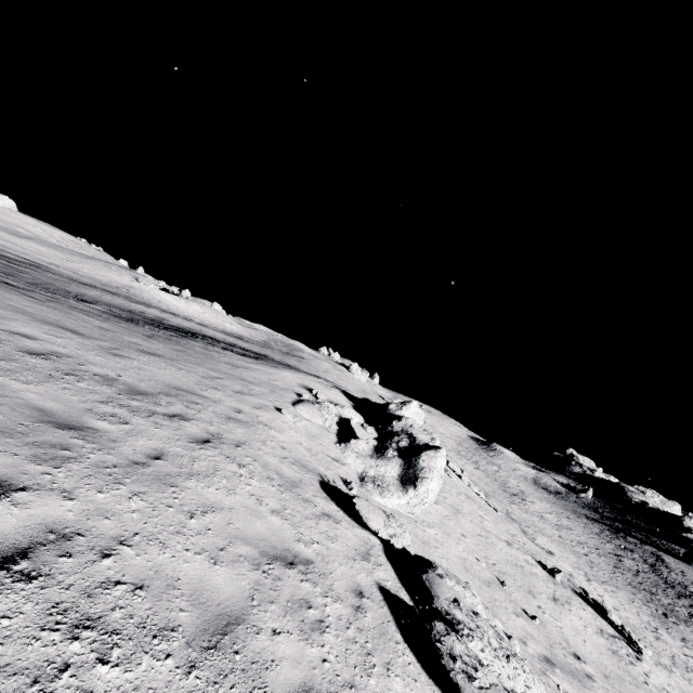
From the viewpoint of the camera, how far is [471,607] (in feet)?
23.1

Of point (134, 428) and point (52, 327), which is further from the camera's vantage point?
point (52, 327)

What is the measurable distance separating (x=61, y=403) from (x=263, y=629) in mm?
5124

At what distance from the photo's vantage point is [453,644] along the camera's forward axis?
5.31m

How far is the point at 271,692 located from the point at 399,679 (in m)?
2.03

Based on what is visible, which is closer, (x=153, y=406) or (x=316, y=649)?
(x=316, y=649)

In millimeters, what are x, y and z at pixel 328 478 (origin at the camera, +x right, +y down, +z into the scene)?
(-511, 3764, 9914)

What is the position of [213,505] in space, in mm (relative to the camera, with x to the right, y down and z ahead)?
(-2120, 2536, 5539)

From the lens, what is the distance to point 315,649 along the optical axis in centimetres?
428

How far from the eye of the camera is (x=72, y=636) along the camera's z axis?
2.95 m

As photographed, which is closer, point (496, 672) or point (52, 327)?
point (496, 672)

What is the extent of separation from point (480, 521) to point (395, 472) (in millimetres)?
7998

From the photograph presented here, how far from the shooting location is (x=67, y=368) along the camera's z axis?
7.54 meters

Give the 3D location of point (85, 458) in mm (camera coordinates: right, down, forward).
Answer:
(-3794, 1626, 5027)

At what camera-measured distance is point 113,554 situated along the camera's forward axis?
3816 millimetres

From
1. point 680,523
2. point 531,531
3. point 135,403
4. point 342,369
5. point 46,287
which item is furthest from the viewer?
point 680,523

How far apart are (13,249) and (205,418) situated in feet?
115

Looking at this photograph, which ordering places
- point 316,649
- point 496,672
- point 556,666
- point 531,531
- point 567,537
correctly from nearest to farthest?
point 316,649, point 496,672, point 556,666, point 531,531, point 567,537

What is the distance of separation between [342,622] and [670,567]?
228 ft

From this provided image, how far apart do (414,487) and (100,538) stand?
9.61 metres

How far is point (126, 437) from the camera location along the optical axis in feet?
20.0

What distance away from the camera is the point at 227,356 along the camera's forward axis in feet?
57.3

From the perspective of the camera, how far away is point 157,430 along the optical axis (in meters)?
6.86
